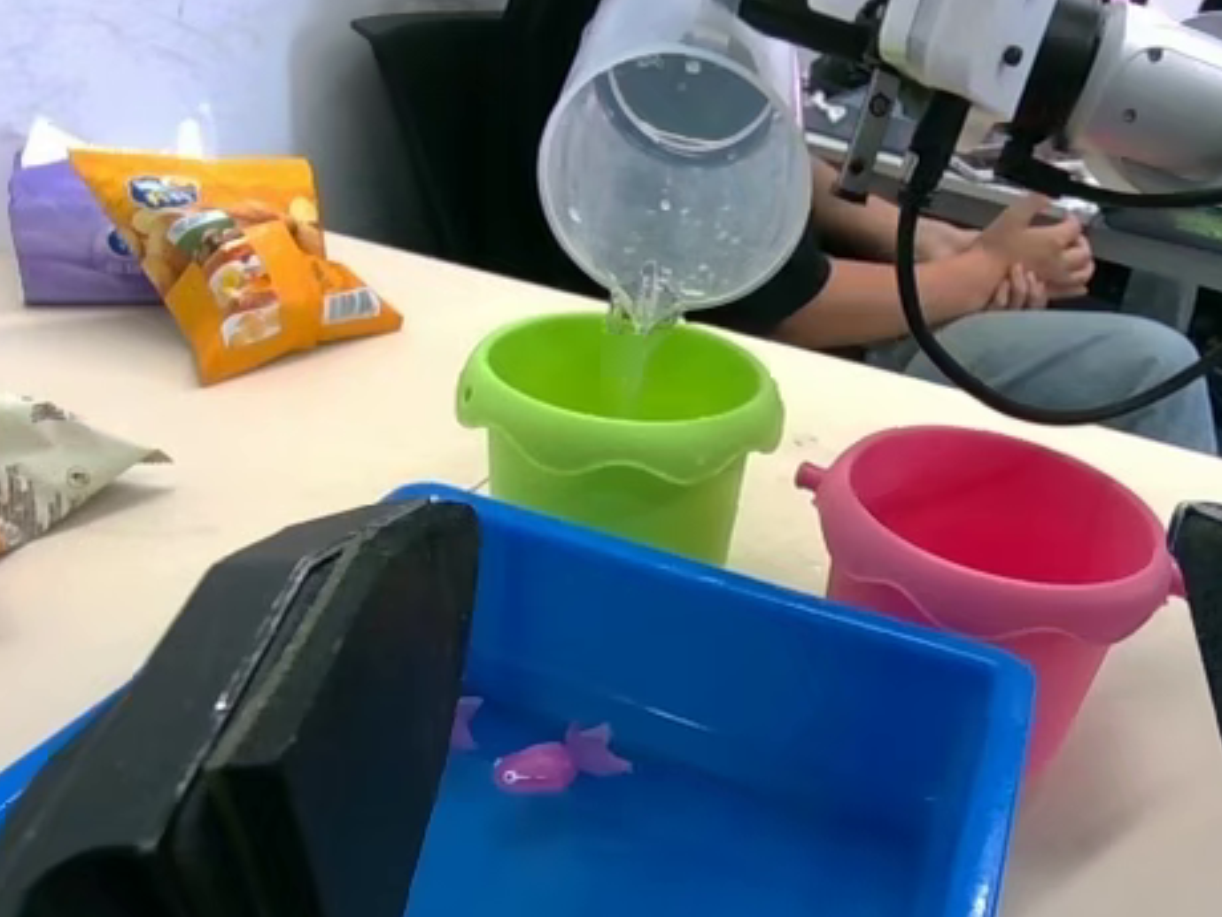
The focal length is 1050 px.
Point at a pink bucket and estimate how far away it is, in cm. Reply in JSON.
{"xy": [978, 535], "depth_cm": 38.2}
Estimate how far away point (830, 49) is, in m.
0.320
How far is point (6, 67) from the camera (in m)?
0.619
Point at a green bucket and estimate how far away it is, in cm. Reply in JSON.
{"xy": [644, 469], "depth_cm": 33.2}
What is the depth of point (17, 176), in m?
0.549
